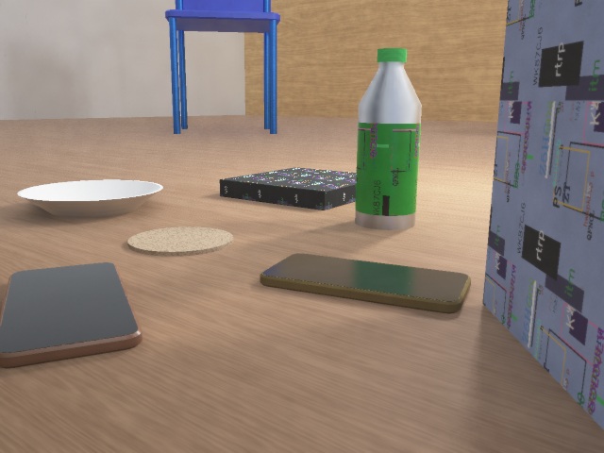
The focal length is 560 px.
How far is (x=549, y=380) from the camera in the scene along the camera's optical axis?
0.27 metres

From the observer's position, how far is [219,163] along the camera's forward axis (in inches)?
46.45

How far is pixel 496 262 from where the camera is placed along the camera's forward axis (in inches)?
13.63

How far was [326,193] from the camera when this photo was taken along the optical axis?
2.239 ft

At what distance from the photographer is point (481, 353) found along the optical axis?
0.30 m

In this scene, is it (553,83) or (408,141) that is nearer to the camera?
(553,83)

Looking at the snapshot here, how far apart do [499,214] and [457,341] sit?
84mm

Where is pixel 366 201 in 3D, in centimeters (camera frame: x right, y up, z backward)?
(6.8, 2.6, -58.8)

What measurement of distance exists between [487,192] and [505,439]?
659mm

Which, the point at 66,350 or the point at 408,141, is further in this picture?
the point at 408,141

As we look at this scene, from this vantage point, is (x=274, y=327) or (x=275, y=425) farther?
(x=274, y=327)

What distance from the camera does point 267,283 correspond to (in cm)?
40.1

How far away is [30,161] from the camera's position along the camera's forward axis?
1.19m

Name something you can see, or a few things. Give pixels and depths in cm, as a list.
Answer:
- box (293, 188): 70.4 cm
- phone (66, 315): 32.5 cm
- coaster (180, 241): 51.5 cm
- plate (91, 192): 73.1 cm

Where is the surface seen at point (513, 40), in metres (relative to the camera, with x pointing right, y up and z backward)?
(0.122, 0.107, -0.321)

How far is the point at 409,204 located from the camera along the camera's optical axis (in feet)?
1.92

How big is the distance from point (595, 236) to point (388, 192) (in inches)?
13.58

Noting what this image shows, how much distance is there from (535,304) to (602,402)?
2.76 inches
